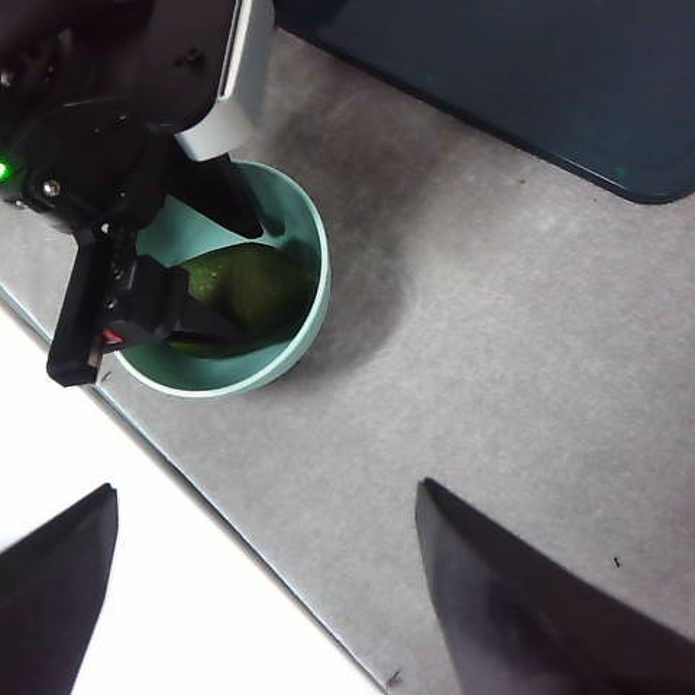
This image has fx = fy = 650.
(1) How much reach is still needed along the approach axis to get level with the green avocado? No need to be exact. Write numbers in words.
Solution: Nineteen centimetres
